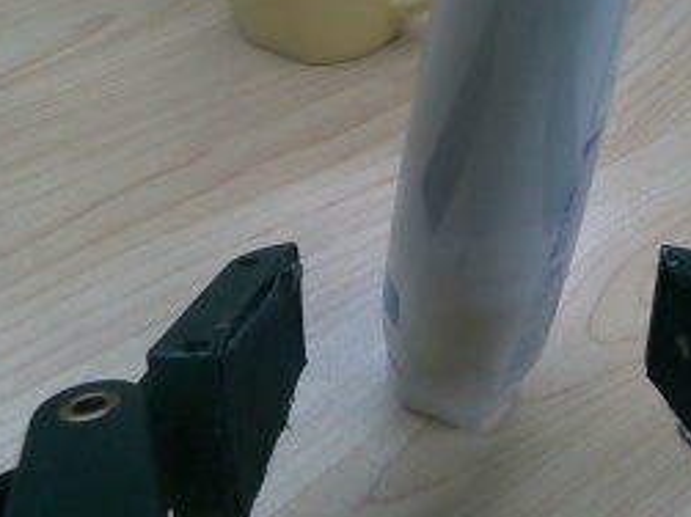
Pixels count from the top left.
[INFO] camera range to the white tube at pixel 507,182 (centimetres): 9
[INFO] farther from camera (pixel 370,111 vs pixel 472,28): pixel 370,111
[INFO] pixel 389,105 distance from viewpoint (centimetres): 22
[INFO] proximity winner pixel 67,493 vs pixel 450,331: pixel 67,493
[INFO] pixel 163,171 depth value (centimetres): 21
[INFO] the white tube at pixel 507,182–pixel 67,493 distance (centimetres): 7
[INFO] Euclidean pixel 472,28–pixel 163,171 (centimetres): 16
